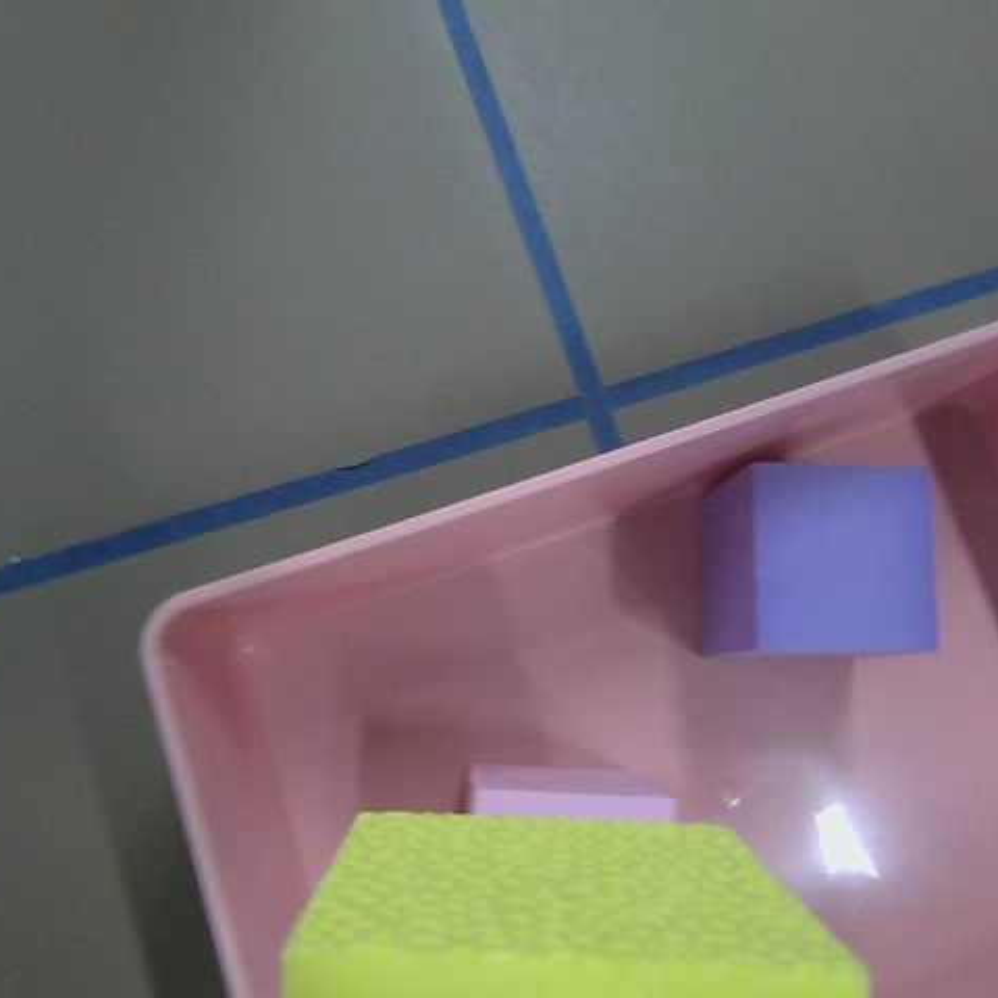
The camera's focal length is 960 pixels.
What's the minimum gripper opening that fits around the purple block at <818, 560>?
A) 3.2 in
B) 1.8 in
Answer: A
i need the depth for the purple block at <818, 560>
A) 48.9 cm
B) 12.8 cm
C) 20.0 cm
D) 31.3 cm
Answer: D
